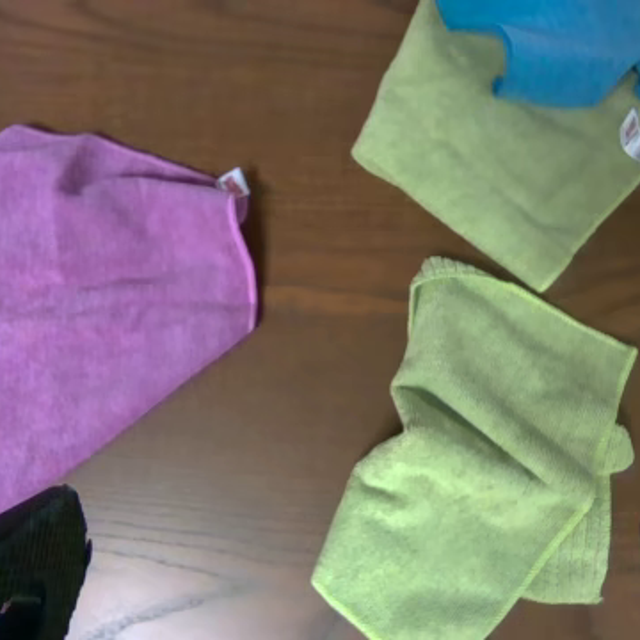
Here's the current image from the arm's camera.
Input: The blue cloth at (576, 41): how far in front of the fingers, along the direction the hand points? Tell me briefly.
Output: Something like 352 millimeters.
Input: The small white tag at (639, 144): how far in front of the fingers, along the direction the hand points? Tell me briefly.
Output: Something like 358 millimeters.
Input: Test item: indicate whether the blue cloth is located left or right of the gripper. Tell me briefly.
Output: Right!
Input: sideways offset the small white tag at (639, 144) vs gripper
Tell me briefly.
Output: That's 202 millimeters right.
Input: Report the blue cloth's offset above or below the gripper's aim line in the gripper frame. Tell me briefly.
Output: 80 millimeters up in the tool frame.
